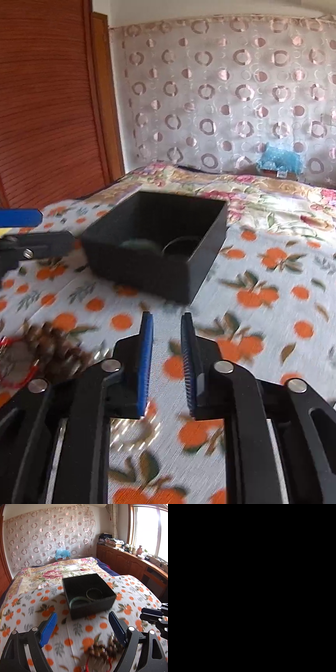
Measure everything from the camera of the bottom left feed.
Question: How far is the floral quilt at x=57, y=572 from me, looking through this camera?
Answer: 40.2 in

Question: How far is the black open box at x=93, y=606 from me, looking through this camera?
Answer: 7.3 in

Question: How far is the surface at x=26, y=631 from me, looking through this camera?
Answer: 6.0 in

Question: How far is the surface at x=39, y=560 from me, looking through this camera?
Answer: 65.7 in

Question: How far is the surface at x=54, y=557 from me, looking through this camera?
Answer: 71.7 in

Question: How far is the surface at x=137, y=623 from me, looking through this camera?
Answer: 7.3 in

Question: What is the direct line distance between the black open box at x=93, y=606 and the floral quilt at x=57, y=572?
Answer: 37.4 in

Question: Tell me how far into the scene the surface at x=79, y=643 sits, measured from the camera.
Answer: 5.9 in

